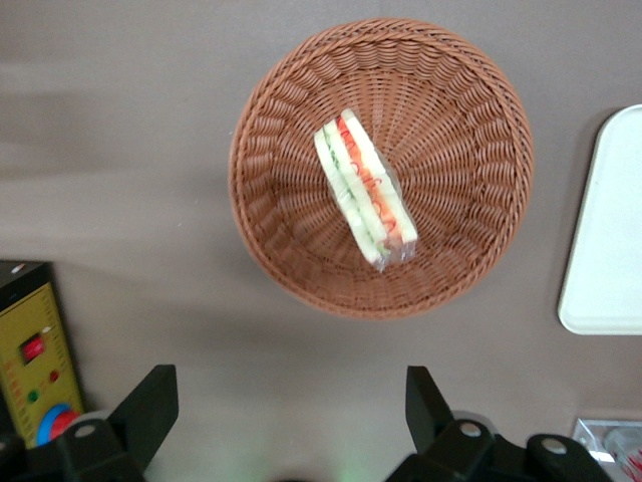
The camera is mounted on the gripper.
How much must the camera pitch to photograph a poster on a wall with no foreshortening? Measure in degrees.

around 70°

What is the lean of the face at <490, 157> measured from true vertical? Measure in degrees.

around 29°

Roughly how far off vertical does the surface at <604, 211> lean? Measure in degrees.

around 89°

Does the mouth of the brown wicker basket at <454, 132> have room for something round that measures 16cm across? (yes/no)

yes

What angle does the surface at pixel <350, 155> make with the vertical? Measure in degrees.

around 44°

